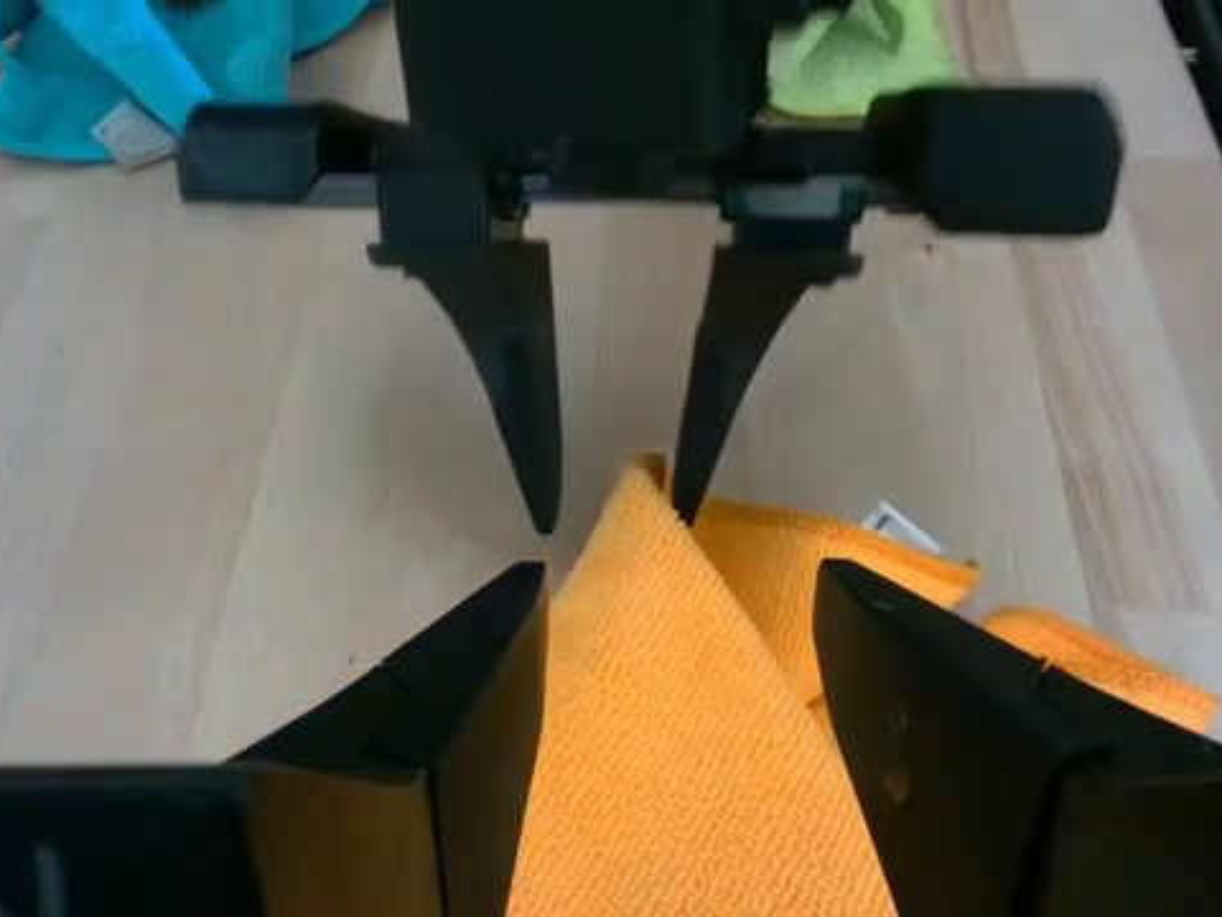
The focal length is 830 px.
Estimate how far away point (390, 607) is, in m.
0.22
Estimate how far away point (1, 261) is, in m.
0.27
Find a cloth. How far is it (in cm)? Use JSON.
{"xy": [691, 813], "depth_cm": 16.5}
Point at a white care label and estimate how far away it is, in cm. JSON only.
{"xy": [131, 136], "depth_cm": 28.8}
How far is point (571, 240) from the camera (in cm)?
28.2
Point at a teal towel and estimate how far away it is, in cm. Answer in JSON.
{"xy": [110, 62], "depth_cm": 27.4}
